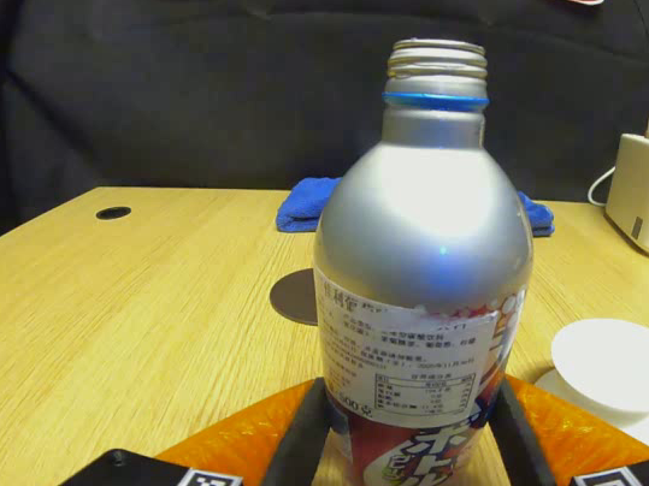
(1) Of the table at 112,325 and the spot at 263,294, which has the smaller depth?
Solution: The table at 112,325 is closer to the camera.
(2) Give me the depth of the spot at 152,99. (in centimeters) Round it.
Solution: Maybe 49 cm.
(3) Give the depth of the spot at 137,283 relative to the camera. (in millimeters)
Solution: Depth: 306 mm.
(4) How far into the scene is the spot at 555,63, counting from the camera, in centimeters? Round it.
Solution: Looks like 41 cm.
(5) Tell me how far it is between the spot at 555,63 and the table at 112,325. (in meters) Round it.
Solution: The distance is about 0.61 m.
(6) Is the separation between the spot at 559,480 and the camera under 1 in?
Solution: nope
